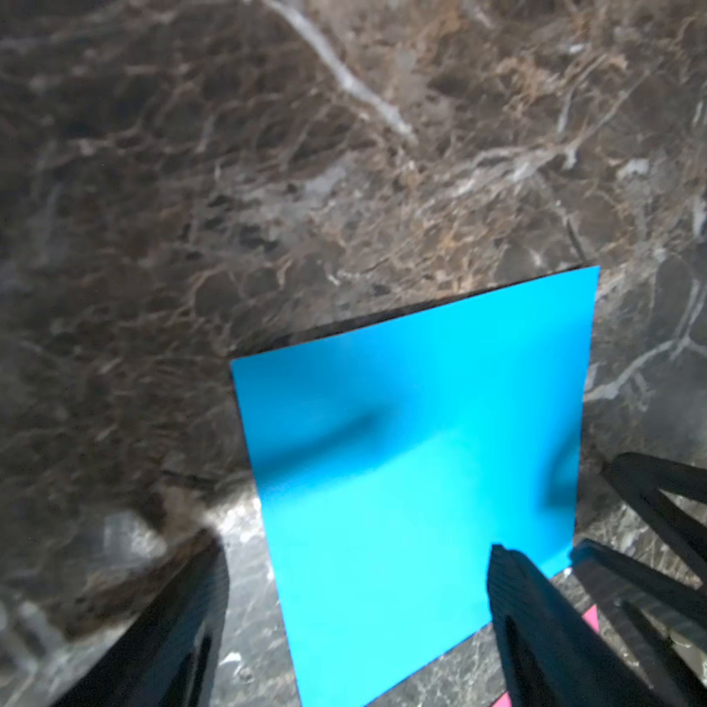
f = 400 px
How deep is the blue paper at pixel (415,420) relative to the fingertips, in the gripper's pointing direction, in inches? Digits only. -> 1.1
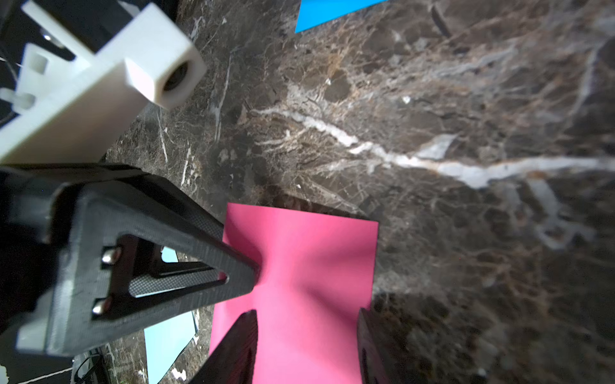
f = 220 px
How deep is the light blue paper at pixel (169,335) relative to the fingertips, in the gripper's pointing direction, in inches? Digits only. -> 2.9
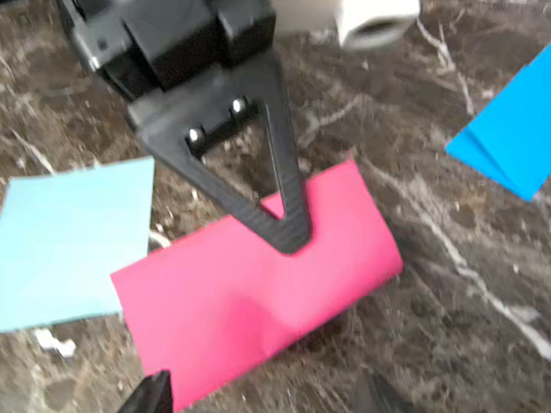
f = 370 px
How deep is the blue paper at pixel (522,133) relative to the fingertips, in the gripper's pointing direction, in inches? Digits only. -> 6.7
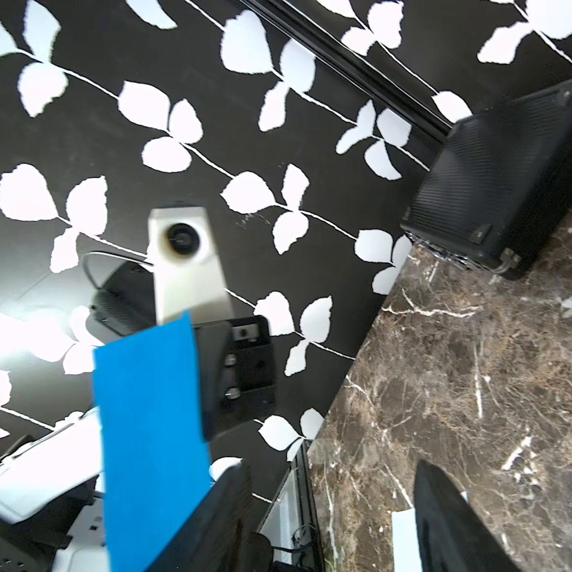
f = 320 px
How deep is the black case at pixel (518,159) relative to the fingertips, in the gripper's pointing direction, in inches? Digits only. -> 13.3
